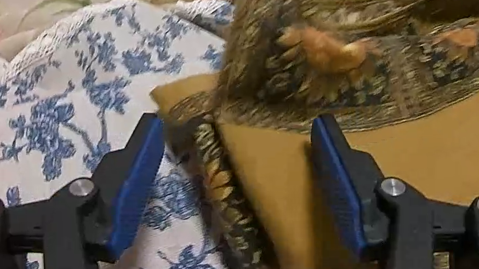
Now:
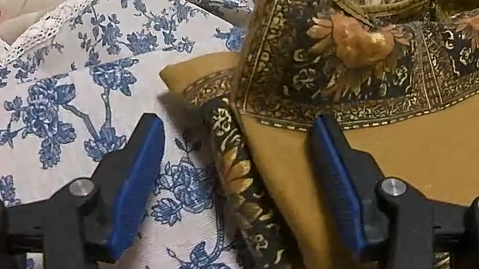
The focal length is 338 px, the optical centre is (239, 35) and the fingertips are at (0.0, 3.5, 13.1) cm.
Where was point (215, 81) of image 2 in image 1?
[199, 101]
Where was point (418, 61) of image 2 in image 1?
[394, 72]
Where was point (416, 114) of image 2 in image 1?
[393, 123]
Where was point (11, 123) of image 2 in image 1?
[15, 140]
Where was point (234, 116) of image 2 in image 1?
[215, 130]
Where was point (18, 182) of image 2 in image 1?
[23, 193]
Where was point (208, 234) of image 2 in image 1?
[195, 238]
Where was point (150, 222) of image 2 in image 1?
[143, 227]
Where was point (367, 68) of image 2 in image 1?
[340, 75]
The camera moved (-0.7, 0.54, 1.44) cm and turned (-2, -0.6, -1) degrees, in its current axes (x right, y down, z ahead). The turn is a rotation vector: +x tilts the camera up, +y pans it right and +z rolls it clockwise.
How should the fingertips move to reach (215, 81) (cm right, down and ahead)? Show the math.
In image 1: (199, 101)
Lens distortion: too large to triangulate
Estimated depth ≈ 13.1 cm
Right of the camera = (x − centre x) × depth ÷ focal length = (215 − 239) × 13.1 ÷ 338 = -0.9 cm
Down from the camera = (y − centre y) × depth ÷ focal length = (81 − 35) × 13.1 ÷ 338 = 1.8 cm
From the fingertips = (right, down, depth) − fingertips = (-0.9, 1.8, 13.1) − (0.0, 3.5, 13.1) = (-0.9, -1.7, 0.0) cm
Between the fingers? maybe
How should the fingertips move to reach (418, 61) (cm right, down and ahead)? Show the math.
In image 1: (394, 72)
Lens distortion: too large to triangulate
Estimated depth ≈ 14.7 cm
Right of the camera ≈ 8.7 cm
Down from the camera ≈ 1.2 cm
From the fingertips = (right, down, depth) − fingertips = (8.7, 1.2, 14.7) − (0.0, 3.5, 13.1) = (8.7, -2.3, 1.6) cm
Between the fingers? no
